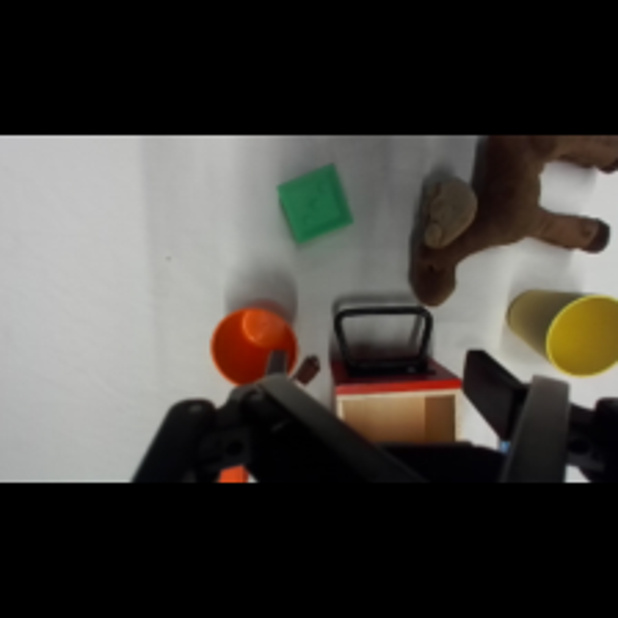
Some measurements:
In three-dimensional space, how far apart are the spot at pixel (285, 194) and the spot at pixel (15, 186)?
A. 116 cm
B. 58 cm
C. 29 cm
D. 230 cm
C. 29 cm

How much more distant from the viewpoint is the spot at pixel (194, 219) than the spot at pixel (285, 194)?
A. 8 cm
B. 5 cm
B. 5 cm

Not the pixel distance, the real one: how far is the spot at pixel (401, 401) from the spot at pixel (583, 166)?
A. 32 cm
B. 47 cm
A. 32 cm

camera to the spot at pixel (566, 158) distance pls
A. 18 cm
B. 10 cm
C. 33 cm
C. 33 cm

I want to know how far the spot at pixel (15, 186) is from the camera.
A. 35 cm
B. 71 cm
A. 35 cm

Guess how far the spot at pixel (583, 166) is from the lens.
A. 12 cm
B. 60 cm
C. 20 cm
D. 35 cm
D. 35 cm

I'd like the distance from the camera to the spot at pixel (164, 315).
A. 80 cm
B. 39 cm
B. 39 cm

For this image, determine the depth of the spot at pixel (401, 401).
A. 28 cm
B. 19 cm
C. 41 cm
C. 41 cm

